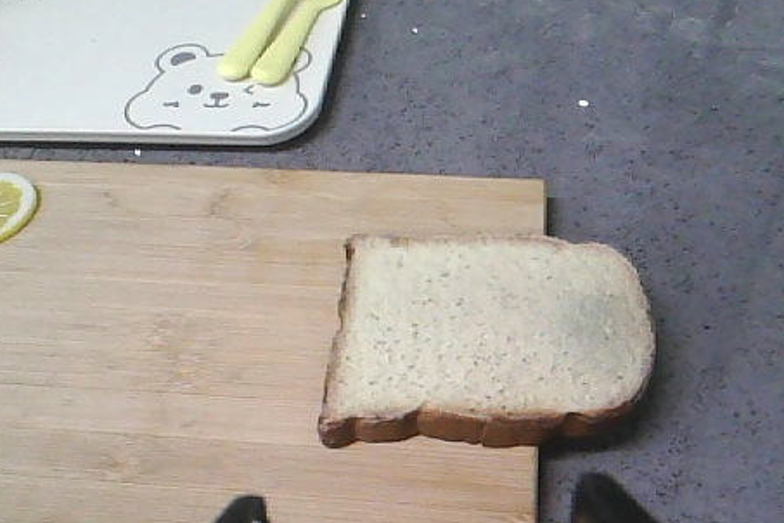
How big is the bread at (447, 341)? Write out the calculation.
Real size: about 13.7 cm
Endpoints: (334, 341), (653, 341)
Size in the image = 653 - 334 = 319 px
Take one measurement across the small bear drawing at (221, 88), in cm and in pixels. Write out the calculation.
Real size: about 10.2 cm
Endpoints: (147, 85), (301, 93)
Size in the image = sqrt((301 - 147)^2 + (93 - 85)^2) = 154 px
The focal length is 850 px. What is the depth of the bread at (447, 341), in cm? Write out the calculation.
Depth = focal length * real size / size in the image = 850 * 13.7 / 319 = 36.5 cm
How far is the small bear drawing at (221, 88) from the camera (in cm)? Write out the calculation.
Depth = focal length * real size / size in the image = 850 * 10.2 / 154 = 56.3 cm
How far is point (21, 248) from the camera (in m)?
0.443
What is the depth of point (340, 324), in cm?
38.1
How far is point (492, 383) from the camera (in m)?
0.354
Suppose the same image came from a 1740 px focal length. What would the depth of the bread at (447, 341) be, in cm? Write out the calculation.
Depth = focal length * real size / size in the image = 1740 * 13.7 / 319 = 74.7 cm
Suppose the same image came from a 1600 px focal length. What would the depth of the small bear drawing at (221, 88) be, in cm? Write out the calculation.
Depth = focal length * real size / size in the image = 1600 * 10.2 / 154 = 106.0 cm
